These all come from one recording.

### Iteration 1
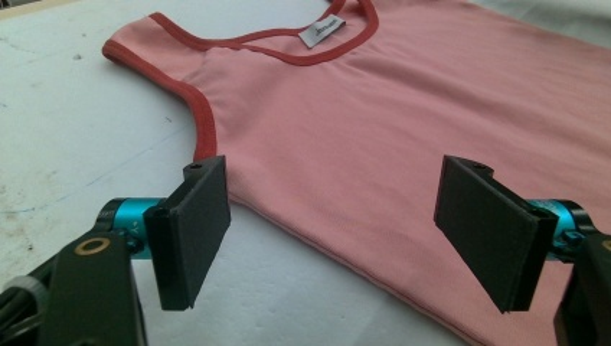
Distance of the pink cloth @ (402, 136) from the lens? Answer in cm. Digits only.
18.4
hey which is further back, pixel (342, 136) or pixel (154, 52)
pixel (154, 52)

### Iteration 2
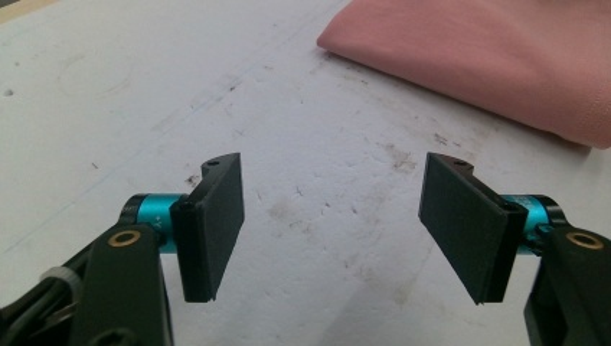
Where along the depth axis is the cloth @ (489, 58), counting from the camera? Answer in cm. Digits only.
19.1
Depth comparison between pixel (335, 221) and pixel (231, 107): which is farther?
pixel (231, 107)
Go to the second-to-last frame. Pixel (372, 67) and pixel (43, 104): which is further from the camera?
pixel (372, 67)
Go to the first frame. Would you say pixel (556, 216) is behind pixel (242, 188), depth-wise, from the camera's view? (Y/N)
N
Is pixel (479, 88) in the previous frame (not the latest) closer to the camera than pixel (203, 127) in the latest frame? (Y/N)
N
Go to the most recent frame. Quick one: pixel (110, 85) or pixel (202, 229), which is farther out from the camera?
pixel (110, 85)
